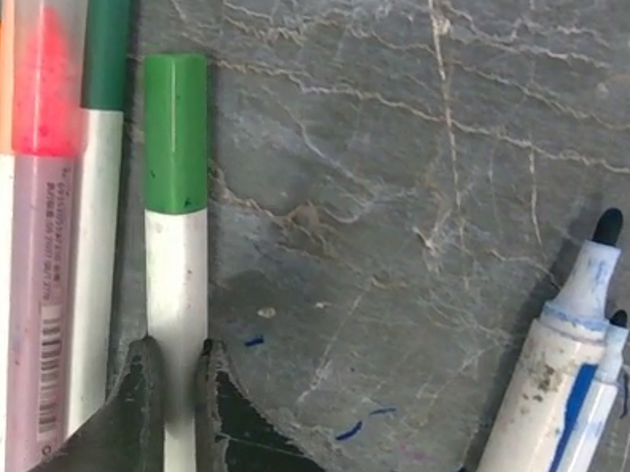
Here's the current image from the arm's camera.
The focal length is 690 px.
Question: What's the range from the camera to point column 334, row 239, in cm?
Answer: Roughly 15.1 cm.

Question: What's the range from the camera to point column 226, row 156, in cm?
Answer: Roughly 14.4 cm.

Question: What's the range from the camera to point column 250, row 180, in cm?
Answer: Roughly 14.6 cm.

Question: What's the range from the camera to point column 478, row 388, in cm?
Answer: Roughly 16.4 cm.

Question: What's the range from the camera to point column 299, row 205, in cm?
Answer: Roughly 14.9 cm.

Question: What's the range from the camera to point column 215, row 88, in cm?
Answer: Roughly 14.1 cm.

